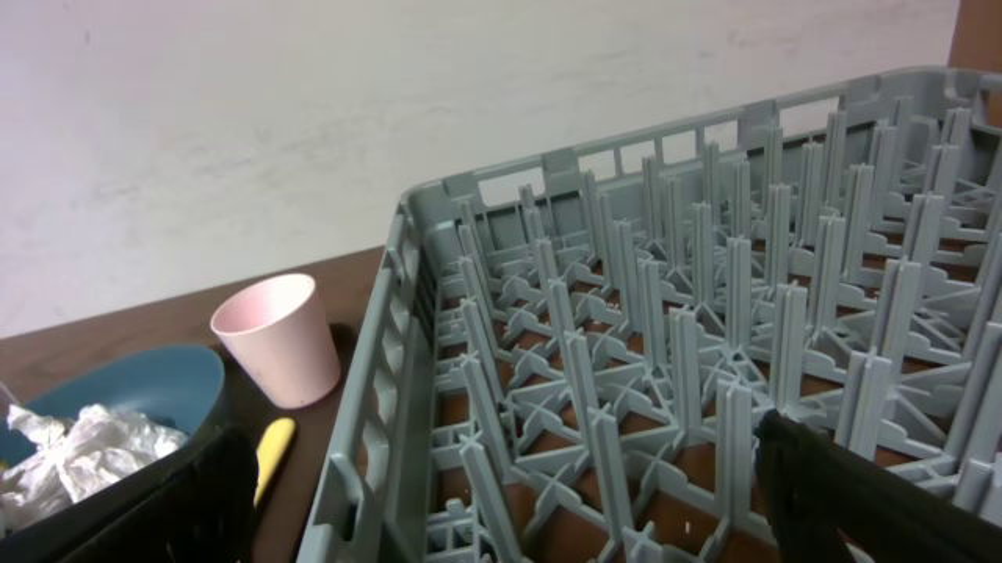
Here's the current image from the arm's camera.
(1) Could you tell me how long the pink cup is in the real world?
A. 3 centimeters
B. 5 centimeters
C. 10 centimeters
D. 1 centimeter
Solution: C. 10 centimeters
(2) Quick one: depth of the pink cup?
A. 65 centimeters
B. 125 centimeters
C. 34 centimeters
Solution: C. 34 centimeters
